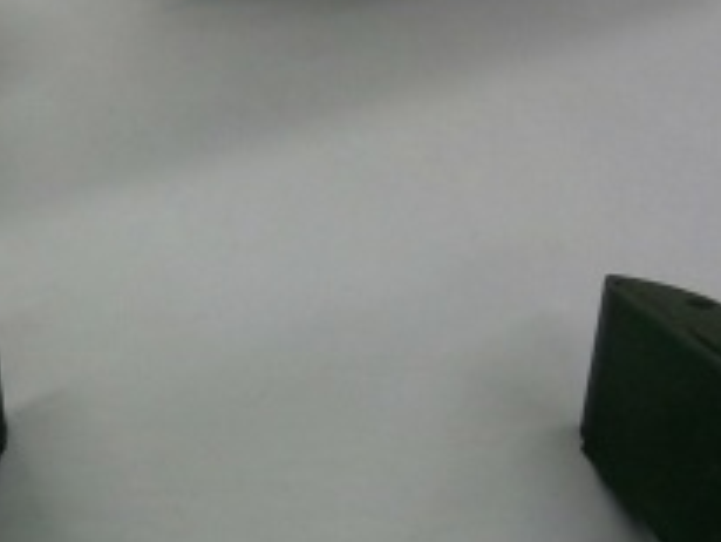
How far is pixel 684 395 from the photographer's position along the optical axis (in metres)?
0.081

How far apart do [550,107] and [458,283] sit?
58 mm

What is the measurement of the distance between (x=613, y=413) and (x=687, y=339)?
0.015 m

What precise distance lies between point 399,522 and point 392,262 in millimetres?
45

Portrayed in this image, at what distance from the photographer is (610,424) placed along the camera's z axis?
93mm

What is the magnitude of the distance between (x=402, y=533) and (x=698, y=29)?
0.154 metres

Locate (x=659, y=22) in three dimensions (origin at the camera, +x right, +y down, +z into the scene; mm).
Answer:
(70, -60, 197)

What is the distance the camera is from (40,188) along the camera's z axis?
0.128m

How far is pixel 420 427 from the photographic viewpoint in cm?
10.6

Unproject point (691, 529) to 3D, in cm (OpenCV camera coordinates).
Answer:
(3.2, 2.5, 8.1)

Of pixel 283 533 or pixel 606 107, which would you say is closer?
pixel 283 533

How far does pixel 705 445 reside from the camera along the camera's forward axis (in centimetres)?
7.8

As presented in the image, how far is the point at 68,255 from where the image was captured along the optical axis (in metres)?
0.118

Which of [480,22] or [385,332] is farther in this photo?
[480,22]

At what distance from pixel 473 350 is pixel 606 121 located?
71 millimetres

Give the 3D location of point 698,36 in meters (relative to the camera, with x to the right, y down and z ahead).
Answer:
(0.078, -0.055, 0.194)

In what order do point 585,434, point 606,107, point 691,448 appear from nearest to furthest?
point 691,448
point 585,434
point 606,107

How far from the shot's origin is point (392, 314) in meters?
0.119

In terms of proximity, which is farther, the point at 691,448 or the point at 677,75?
the point at 677,75

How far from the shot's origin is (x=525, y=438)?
0.107m

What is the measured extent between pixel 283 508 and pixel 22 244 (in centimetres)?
6.1

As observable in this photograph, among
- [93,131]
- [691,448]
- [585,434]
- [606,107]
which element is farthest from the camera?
[606,107]

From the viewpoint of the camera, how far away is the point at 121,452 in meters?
0.096
